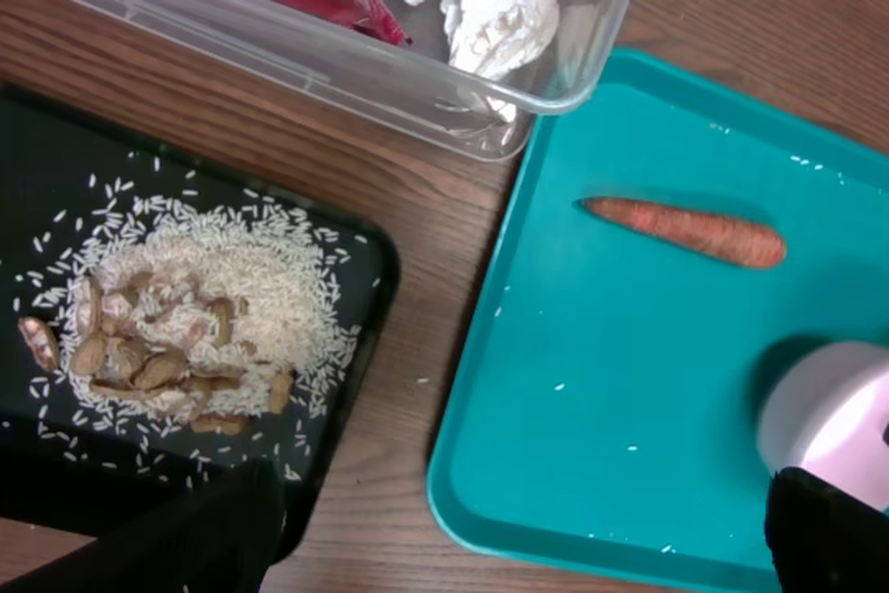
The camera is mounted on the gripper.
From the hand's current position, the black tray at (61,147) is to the left.
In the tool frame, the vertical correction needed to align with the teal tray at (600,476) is 178 mm down.
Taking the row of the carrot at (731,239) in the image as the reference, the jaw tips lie below it.
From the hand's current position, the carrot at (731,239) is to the right.
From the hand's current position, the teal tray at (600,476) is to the right.
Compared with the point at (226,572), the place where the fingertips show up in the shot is higher.
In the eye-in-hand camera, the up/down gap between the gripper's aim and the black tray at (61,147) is 25 mm up.
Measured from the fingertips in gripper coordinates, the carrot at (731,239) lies 119 mm right, 33 mm down and 221 mm forward.
